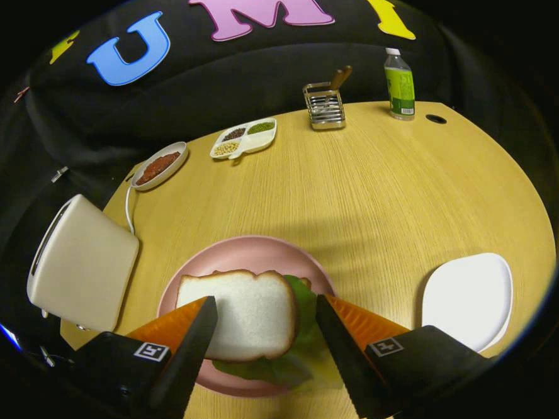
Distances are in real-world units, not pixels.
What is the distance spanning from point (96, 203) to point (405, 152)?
4.133ft

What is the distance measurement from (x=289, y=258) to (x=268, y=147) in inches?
11.57

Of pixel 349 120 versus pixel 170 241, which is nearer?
pixel 170 241

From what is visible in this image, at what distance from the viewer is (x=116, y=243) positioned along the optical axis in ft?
0.859

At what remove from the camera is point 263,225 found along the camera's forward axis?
284mm

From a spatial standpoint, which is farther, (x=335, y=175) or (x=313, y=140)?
(x=313, y=140)

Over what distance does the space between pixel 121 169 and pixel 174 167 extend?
533 millimetres

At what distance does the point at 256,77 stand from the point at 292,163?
0.382m

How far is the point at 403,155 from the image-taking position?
0.963 feet

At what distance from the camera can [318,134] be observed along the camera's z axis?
0.401 metres

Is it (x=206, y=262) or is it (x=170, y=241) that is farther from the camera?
(x=170, y=241)

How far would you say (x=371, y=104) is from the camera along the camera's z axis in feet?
1.460

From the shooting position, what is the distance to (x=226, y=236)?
0.946 feet

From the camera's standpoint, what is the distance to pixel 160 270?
10.98 inches

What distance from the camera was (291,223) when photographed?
0.894 ft

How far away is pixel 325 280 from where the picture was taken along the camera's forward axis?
0.609 feet

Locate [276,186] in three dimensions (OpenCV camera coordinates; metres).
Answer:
(-0.004, -0.042, 0.330)

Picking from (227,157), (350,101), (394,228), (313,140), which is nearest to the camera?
(394,228)

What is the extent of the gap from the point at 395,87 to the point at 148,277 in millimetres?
642

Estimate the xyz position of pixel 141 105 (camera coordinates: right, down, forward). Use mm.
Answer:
(-466, -425, 506)

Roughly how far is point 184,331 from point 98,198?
1.124 metres

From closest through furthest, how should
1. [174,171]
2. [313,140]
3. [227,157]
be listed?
[313,140] < [227,157] < [174,171]

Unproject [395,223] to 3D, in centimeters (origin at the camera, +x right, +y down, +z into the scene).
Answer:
(14.1, 1.8, 22.2)
